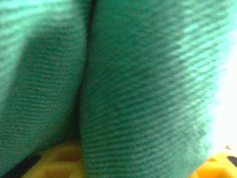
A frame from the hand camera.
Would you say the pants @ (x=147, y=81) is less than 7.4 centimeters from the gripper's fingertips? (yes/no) yes
